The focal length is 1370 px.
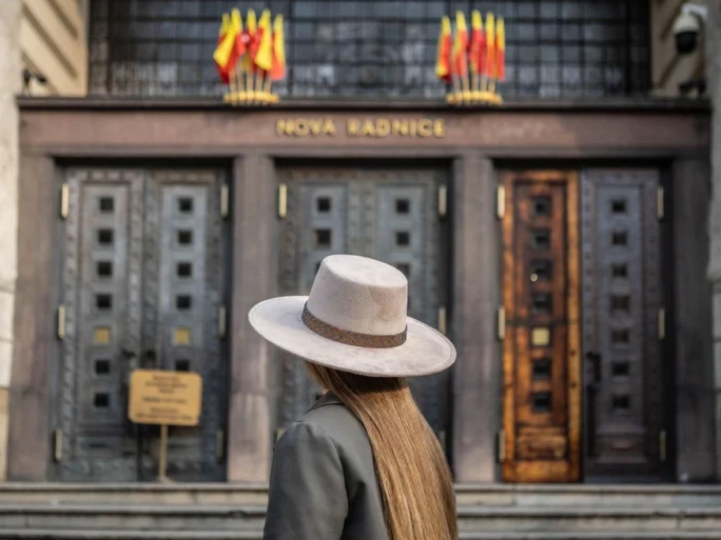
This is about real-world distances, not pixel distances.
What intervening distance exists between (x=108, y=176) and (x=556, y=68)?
6.74 m

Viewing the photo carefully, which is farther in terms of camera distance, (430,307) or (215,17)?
(215,17)

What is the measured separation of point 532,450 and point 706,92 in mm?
4287

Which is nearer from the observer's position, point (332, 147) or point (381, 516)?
point (381, 516)

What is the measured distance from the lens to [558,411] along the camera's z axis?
48.1 ft

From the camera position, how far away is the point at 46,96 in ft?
48.6

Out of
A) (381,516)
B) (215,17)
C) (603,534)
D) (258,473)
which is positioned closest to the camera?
(381,516)

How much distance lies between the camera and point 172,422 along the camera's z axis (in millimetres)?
14361

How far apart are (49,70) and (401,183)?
4.85 metres

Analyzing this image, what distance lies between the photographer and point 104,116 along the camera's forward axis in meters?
14.9

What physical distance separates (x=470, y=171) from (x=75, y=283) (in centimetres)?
446

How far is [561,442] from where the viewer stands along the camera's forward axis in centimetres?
1458

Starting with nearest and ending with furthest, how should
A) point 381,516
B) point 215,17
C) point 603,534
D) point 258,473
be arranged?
point 381,516
point 603,534
point 258,473
point 215,17

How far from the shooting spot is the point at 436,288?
14.9 metres

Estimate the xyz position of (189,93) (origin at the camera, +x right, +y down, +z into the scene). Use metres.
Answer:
(-2.30, -2.38, 18.42)

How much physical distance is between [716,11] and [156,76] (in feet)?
25.5

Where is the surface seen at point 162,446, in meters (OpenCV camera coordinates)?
(-2.02, 1.81, 13.99)

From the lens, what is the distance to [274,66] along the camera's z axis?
48.9 feet

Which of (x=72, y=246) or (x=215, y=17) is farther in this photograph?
(x=215, y=17)

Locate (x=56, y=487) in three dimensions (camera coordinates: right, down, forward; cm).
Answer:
(-279, 200, 1255)

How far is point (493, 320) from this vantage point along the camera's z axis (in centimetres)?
1469

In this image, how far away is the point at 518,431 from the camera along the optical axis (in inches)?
576

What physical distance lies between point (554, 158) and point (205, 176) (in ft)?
12.6
